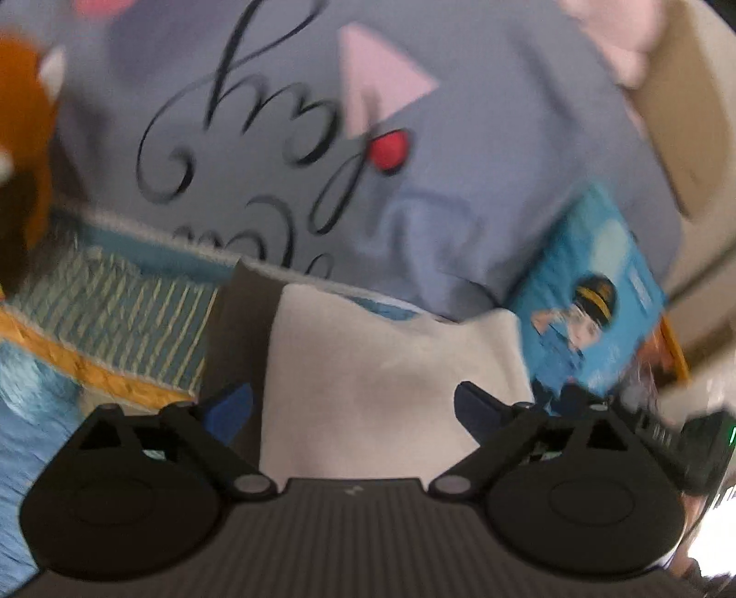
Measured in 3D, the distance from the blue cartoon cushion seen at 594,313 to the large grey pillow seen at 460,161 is twenty-six centimetres.
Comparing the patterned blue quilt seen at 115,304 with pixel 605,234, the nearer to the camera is the patterned blue quilt seen at 115,304.
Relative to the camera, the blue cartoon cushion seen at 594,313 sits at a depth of thirty-seven centimetres.
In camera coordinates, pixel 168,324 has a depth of thirty-two centimetres.
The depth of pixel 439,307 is forty-three centimetres.
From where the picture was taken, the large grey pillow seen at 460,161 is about thirty-two centimetres away.
